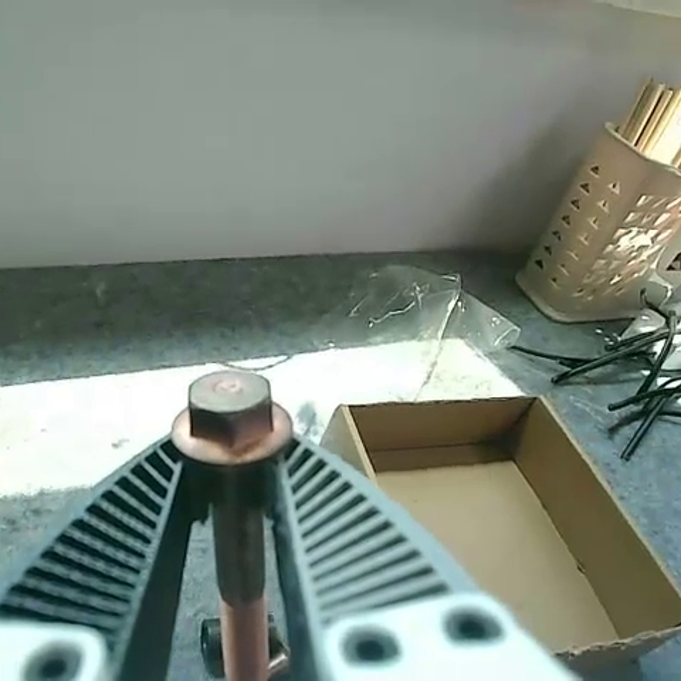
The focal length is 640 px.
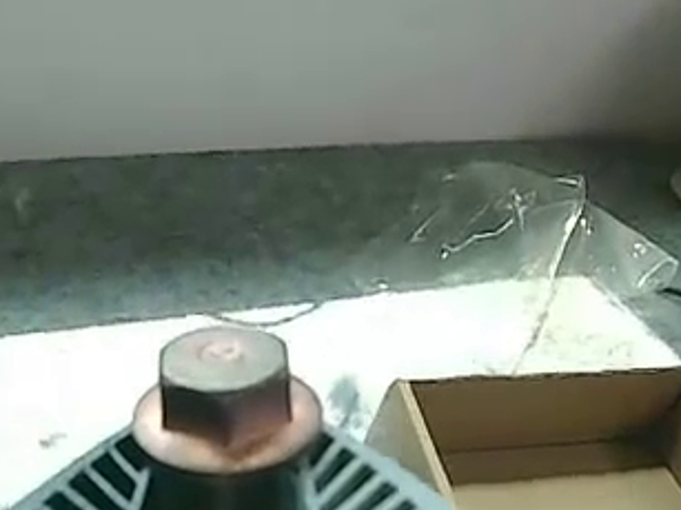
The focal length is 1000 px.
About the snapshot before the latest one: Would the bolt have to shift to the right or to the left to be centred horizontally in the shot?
right
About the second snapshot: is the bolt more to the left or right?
left
